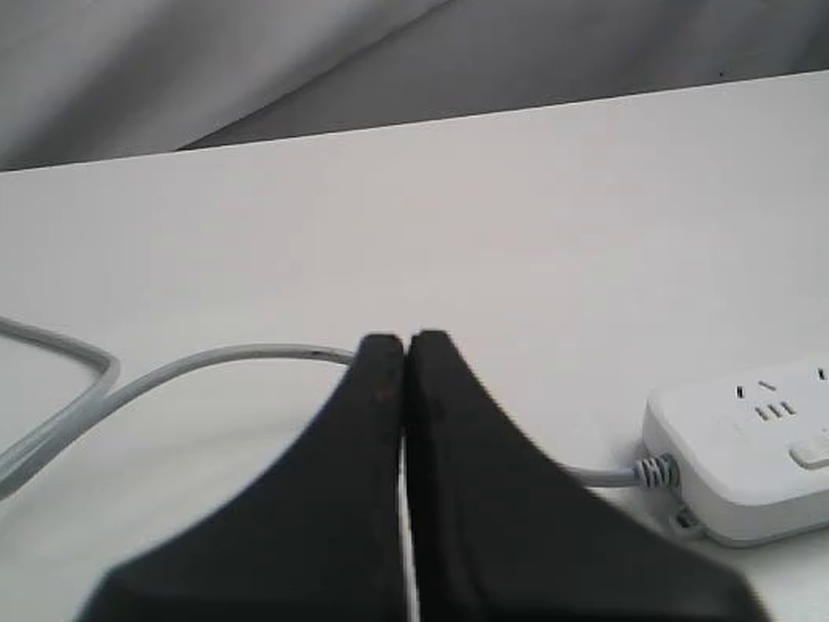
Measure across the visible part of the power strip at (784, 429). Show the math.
Physical span ~ 7.3 cm
Opposite edges: (771, 367), (805, 530)
Span in pixels = sqrt((805 - 771)**2 + (530 - 367)**2) = 167 px
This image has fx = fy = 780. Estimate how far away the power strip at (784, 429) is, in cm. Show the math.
Depth = focal length * physical span / span in pixels = 780 * 7.3 / 167 = 34.1 cm
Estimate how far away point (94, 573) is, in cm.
31.3
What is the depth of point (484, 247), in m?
0.512
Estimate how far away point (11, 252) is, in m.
0.528
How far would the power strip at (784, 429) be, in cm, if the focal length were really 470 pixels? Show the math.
Depth = focal length * physical span / span in pixels = 470 * 7.3 / 167 = 20.5 cm
